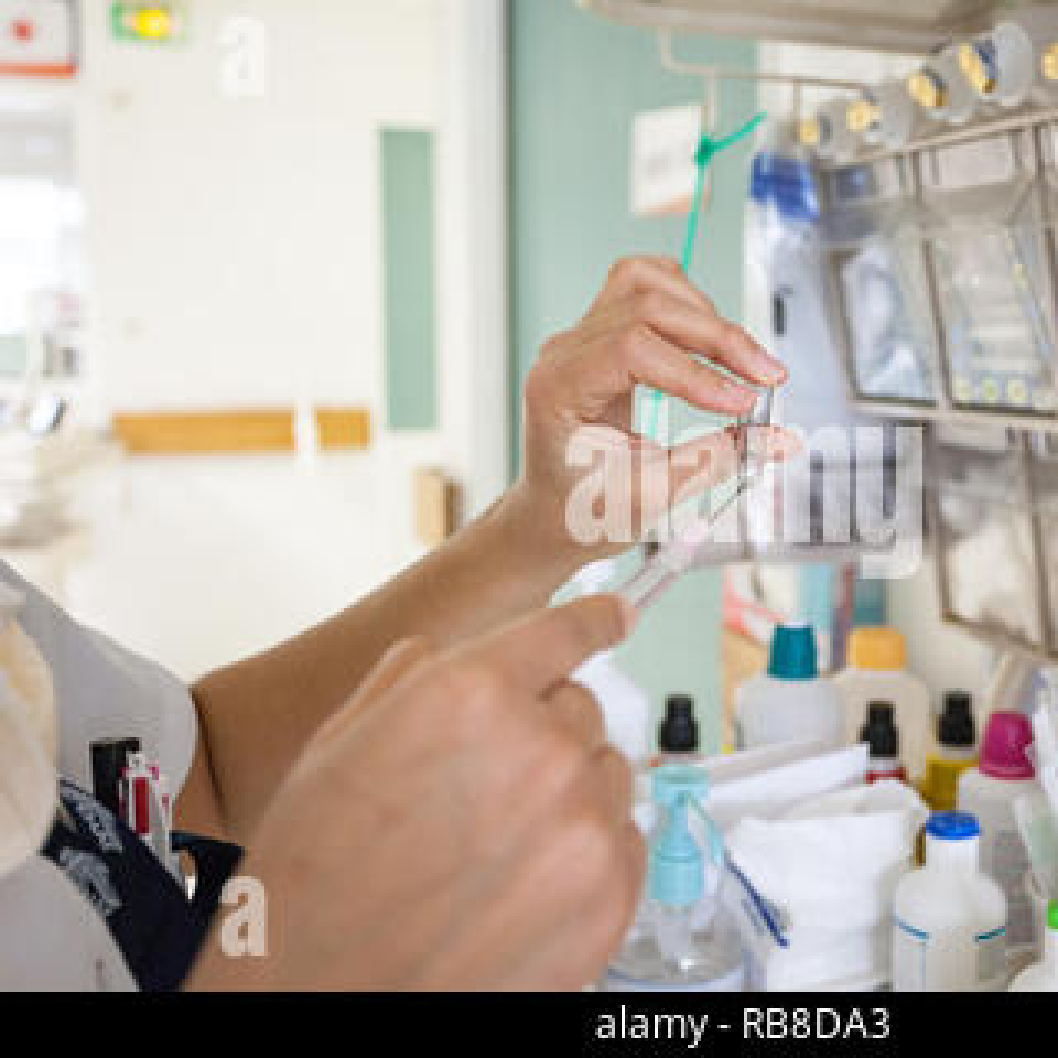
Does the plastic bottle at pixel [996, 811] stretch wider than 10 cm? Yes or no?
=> no
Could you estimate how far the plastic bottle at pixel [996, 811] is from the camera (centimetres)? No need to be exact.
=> 118 cm
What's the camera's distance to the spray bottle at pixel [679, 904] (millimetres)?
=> 1107 mm
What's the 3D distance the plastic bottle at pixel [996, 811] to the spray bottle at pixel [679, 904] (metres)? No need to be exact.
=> 0.20 m
